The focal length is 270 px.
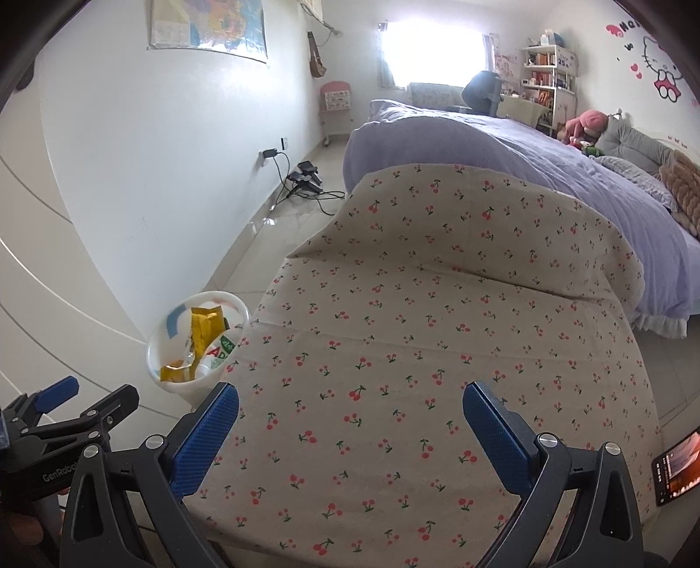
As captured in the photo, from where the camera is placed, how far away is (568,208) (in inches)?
10.63

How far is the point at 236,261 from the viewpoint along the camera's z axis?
101.0 centimetres

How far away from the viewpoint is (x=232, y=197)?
95.6 cm

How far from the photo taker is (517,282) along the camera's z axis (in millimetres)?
334

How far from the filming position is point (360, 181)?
36.4cm

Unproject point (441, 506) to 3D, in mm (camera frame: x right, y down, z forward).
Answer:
(76, 170, 174)

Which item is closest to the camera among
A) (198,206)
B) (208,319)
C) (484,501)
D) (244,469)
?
(484,501)

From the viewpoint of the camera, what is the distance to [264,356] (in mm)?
302

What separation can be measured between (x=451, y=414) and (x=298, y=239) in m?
1.019

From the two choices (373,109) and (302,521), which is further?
(373,109)

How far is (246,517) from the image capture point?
174mm

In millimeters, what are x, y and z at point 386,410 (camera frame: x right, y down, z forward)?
(34, 101, 247)

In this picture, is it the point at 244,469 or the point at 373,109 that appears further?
the point at 373,109

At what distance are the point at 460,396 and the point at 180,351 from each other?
44.9 cm

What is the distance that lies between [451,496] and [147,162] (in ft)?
2.924

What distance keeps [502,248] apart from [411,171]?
0.523 ft

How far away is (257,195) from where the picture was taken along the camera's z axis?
1190 mm

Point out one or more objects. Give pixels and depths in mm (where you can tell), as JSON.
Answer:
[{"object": "window", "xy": [431, 55]}, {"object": "lilac duvet", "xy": [503, 149], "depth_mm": 300}]
